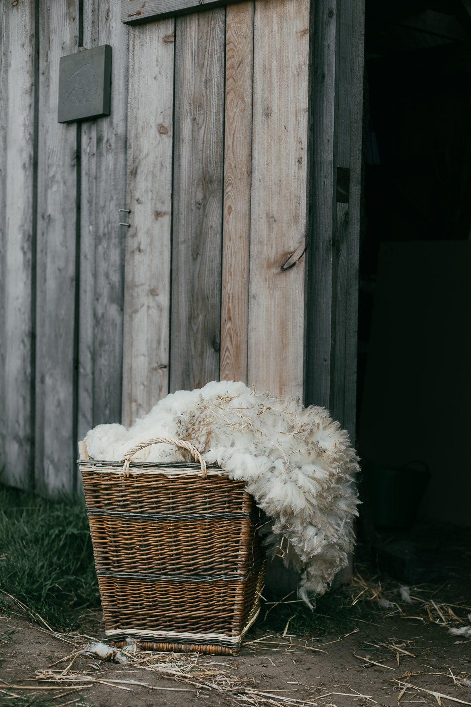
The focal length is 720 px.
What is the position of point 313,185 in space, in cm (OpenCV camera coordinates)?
(28, -60, 254)

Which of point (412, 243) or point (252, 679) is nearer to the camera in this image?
point (252, 679)

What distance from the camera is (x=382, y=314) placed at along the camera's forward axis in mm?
4402

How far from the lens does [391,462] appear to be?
4.26 meters

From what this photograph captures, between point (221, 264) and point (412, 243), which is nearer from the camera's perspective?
point (221, 264)

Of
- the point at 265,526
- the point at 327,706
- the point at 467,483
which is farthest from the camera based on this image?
the point at 467,483

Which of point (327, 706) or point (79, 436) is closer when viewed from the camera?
point (327, 706)

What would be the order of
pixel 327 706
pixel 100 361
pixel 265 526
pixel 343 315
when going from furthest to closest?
pixel 100 361
pixel 343 315
pixel 265 526
pixel 327 706

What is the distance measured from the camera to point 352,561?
2.79 meters

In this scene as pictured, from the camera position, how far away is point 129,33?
10.00ft

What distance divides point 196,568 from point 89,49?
235 cm

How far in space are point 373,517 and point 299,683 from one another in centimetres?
161

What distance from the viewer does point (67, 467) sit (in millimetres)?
3424

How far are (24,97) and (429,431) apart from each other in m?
2.81

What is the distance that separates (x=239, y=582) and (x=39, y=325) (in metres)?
1.94

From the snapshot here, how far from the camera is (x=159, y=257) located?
116 inches

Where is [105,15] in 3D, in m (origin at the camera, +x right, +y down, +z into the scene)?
(-0.58, -1.49, 3.18)

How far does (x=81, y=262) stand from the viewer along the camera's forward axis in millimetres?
3342

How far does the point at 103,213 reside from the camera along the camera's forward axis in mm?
3205

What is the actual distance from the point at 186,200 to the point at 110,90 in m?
0.74

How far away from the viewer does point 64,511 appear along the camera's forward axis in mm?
3207

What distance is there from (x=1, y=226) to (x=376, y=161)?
1.97 m

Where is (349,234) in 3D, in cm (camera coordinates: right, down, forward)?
(42, -43, 261)
